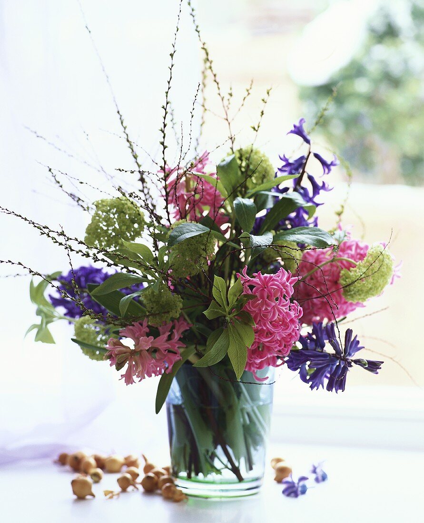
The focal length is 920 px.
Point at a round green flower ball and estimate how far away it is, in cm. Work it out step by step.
Position in the image: (114, 223)
Opposite edges: (84, 241), (139, 208)
Span in the image = sqrt((139 - 84)^2 + (241 - 208)^2) = 64 px
Physical span ≈ 8.7 cm
Depth = focal length * physical span / span in the image = 920 * 8.7 / 64 = 125.1 cm
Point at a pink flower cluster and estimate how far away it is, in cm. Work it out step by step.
Position in the image: (271, 317)
Opposite edges: (270, 365), (271, 274)
Span in the image = sqrt((271 - 270)^2 + (365 - 274)^2) = 91 px
Physical span ≈ 11.8 cm
Depth = focal length * physical span / span in the image = 920 * 11.8 / 91 = 119.3 cm
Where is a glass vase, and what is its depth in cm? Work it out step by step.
Position in the image: (219, 429)
Opposite edges: (216, 496), (221, 363)
Span in the image = sqrt((221 - 216)^2 + (496 - 363)^2) = 133 px
Physical span ≈ 20.1 cm
Depth = focal length * physical span / span in the image = 920 * 20.1 / 133 = 139.0 cm
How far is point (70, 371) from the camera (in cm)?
165.0
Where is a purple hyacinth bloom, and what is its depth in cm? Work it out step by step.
Position in the image: (325, 361)
Opposite edges: (288, 356), (383, 362)
Span in the image = sqrt((383 - 288)^2 + (362 - 356)^2) = 95 px
Physical span ≈ 13.2 cm
Depth = focal length * physical span / span in the image = 920 * 13.2 / 95 = 127.8 cm
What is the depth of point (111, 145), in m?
1.635
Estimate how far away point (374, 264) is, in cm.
130.0
